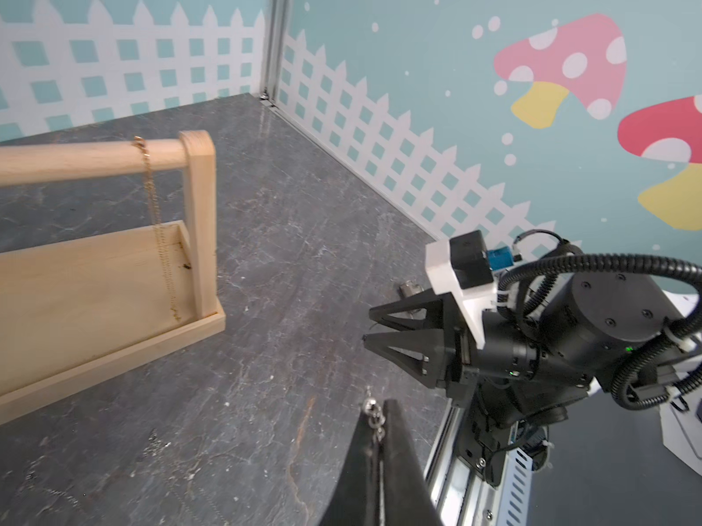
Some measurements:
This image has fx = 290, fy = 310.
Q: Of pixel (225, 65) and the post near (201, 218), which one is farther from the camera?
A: pixel (225, 65)
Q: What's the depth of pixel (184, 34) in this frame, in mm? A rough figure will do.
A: 564
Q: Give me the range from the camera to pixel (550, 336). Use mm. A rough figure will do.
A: 233
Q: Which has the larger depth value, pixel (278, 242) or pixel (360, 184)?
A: pixel (360, 184)
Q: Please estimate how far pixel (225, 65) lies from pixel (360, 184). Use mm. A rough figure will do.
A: 384
